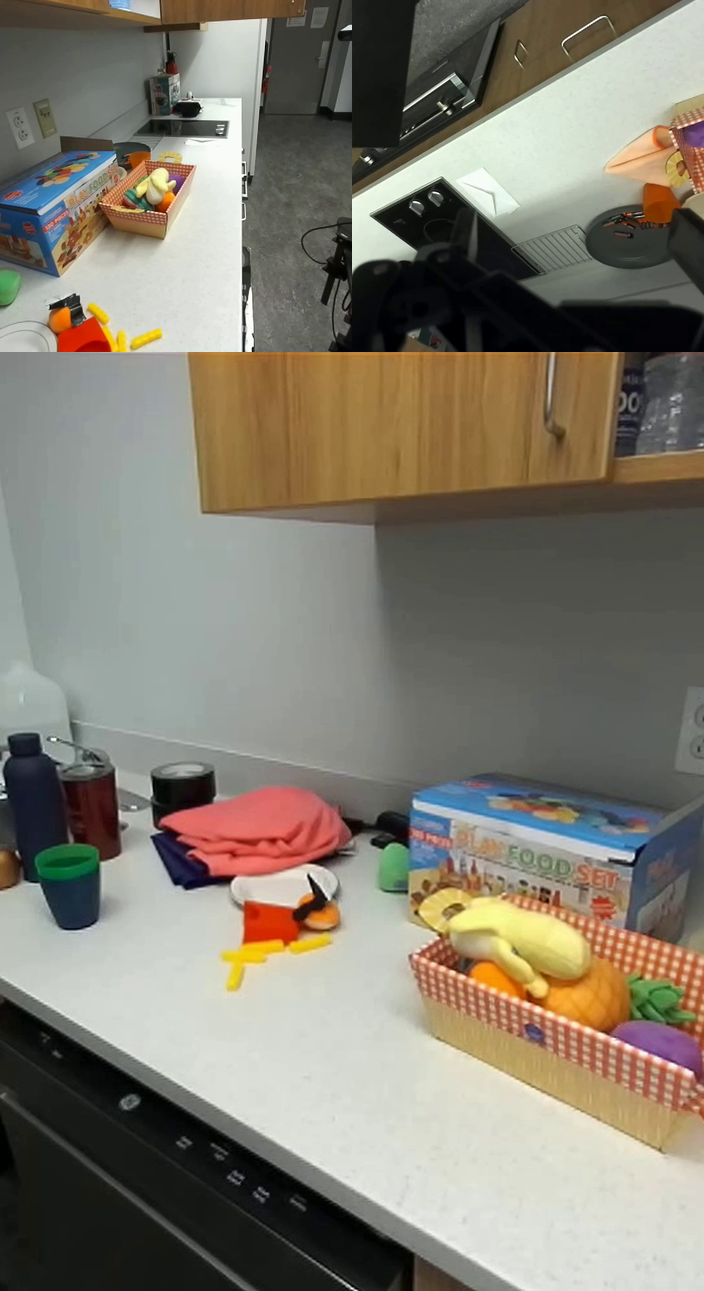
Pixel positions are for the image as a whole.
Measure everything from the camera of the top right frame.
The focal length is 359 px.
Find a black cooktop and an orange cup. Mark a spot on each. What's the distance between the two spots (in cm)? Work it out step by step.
Black cooktop: pixel (500, 252), depth ≈ 106.2 cm
Orange cup: pixel (660, 200), depth ≈ 76.5 cm
Difference in the image plane ≈ 38.2 cm
Depth difference = 106.2 - 76.5 = 29.7 cm
Distance = √(difference in the image plane² + depth difference²) = √(38.2² + 29.7²) = 48.4 cm
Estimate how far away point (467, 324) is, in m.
0.098
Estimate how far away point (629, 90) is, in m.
0.690
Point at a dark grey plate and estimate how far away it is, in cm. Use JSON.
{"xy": [621, 252], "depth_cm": 96.9}
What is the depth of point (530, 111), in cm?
75.0
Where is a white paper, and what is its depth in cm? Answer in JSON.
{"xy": [485, 188], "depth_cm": 91.2}
